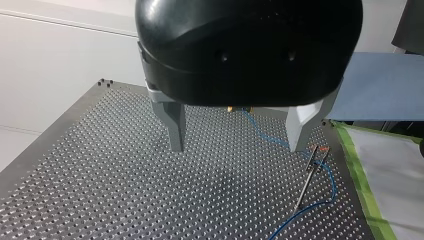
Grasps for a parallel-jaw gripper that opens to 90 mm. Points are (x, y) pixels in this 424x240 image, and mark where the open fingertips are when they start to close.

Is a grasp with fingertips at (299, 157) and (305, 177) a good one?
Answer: No

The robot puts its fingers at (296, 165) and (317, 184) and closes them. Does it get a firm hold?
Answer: No

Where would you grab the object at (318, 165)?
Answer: [[301, 163], [329, 166]]

